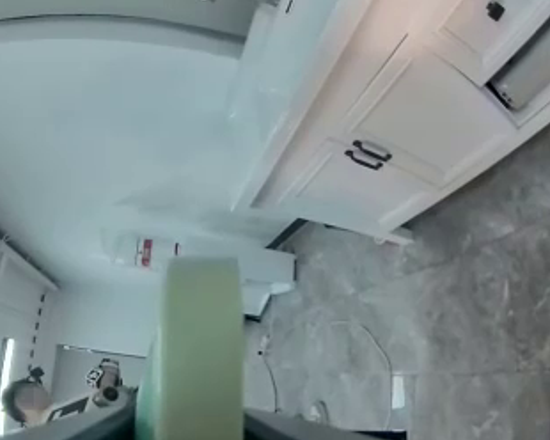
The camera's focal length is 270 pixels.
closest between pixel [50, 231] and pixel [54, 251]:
pixel [50, 231]
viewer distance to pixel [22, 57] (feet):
2
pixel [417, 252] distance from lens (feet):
4
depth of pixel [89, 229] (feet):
6
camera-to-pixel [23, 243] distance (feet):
7
